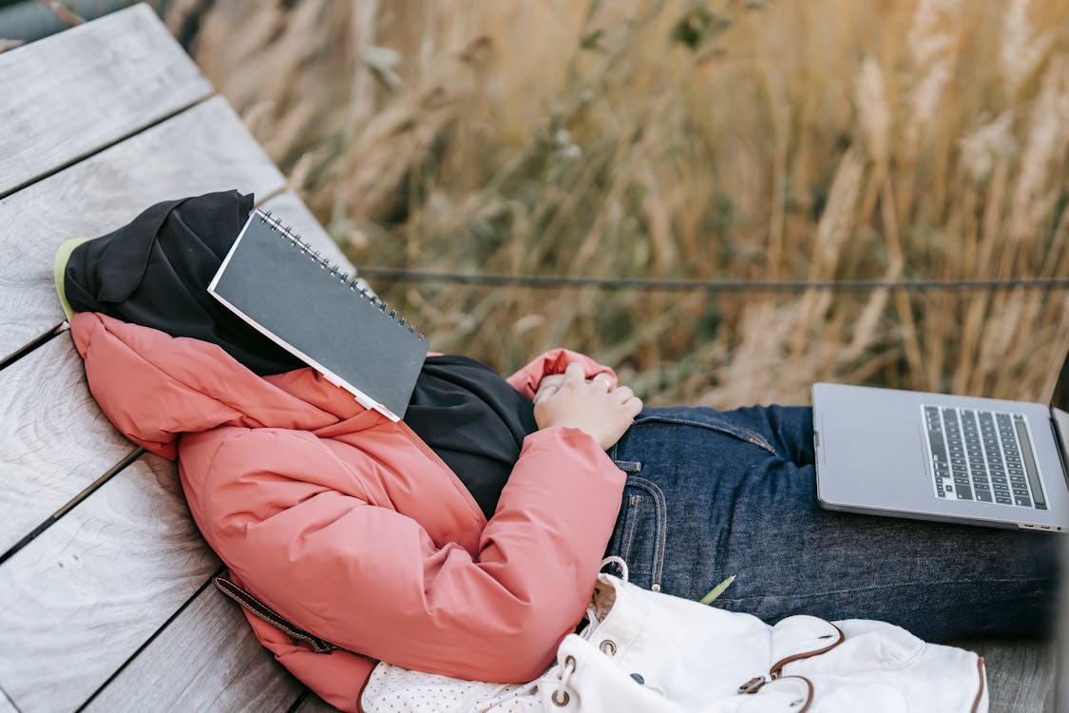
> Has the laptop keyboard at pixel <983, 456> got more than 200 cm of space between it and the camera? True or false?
False.
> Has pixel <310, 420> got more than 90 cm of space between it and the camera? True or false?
True.
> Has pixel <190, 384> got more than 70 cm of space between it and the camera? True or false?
True.
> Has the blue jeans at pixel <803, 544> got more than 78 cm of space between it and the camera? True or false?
True.
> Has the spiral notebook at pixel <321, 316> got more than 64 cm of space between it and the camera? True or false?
True.
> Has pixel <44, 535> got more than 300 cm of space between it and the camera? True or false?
False.
